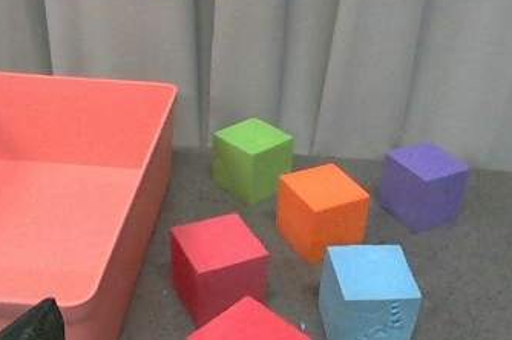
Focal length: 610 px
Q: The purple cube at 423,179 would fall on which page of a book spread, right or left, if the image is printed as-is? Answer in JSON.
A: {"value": "right"}
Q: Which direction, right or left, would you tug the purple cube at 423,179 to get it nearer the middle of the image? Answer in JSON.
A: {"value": "left"}
